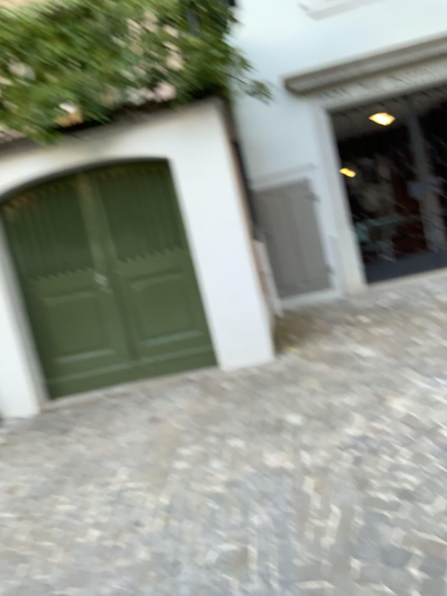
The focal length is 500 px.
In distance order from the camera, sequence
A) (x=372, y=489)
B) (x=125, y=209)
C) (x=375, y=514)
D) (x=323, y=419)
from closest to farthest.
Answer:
(x=375, y=514) < (x=372, y=489) < (x=323, y=419) < (x=125, y=209)

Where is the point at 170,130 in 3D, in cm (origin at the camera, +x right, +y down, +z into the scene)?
(-41, -126, 395)

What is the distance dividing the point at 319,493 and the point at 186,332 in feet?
7.62

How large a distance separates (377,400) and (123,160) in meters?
2.70

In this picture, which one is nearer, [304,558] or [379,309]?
[304,558]

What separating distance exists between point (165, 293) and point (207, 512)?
2319 mm

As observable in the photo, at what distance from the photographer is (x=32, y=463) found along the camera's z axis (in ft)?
10.5

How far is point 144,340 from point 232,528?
2448 millimetres

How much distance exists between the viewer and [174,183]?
4031 millimetres

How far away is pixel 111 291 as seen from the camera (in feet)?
14.3

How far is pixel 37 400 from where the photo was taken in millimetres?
4316

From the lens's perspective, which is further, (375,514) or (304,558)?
(375,514)

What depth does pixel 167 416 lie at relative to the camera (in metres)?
3.35

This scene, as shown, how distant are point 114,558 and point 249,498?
625mm

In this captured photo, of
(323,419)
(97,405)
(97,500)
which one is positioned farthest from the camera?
(97,405)

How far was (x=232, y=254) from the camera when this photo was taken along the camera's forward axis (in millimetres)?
4020

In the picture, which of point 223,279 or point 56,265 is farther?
point 56,265

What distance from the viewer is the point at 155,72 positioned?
3.71m

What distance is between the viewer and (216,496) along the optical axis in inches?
92.4

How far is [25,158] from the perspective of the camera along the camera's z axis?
4.02m

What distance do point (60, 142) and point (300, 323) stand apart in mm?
2562

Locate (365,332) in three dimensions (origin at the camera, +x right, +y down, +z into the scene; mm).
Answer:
(1107, 320, 3891)

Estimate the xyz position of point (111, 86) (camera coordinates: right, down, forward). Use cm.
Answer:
(-84, -155, 380)
